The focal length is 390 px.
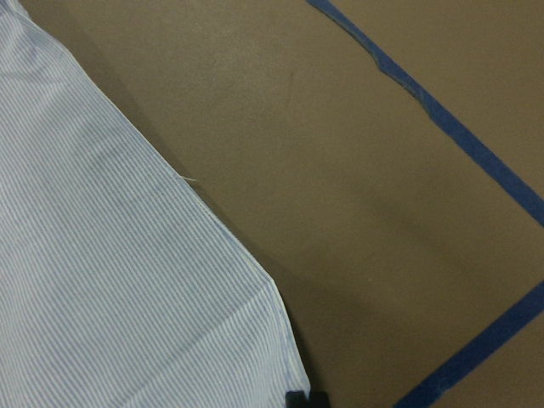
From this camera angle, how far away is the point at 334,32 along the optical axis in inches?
9.38

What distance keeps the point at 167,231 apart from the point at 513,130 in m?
0.20

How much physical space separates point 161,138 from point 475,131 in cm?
18.0

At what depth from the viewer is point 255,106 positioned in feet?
0.78

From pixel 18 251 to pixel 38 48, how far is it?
14.5cm

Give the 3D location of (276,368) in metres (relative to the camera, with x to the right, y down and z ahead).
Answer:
(0.002, 0.079, 0.188)

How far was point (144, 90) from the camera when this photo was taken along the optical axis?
0.25 m

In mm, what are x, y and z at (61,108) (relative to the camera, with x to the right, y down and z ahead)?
(-138, -62, 256)

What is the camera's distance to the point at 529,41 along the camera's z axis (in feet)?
0.71

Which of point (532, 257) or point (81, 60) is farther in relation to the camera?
point (81, 60)

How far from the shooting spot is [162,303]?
0.22m

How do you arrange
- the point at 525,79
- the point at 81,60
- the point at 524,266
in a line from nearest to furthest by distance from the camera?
the point at 524,266 → the point at 525,79 → the point at 81,60

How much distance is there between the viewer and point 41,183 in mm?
244

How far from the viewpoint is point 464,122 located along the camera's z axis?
21.1cm

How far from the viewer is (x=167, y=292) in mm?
217

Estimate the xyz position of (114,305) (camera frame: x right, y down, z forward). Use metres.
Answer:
(-0.089, 0.057, 0.219)

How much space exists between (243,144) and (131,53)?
0.348 feet

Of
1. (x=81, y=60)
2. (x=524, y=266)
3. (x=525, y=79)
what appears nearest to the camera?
(x=524, y=266)

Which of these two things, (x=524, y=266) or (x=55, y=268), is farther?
(x=55, y=268)

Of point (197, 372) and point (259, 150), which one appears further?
point (259, 150)

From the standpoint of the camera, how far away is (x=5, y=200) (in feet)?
0.79

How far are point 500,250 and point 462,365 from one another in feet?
0.19

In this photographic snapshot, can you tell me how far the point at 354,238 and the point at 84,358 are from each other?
6.27 inches
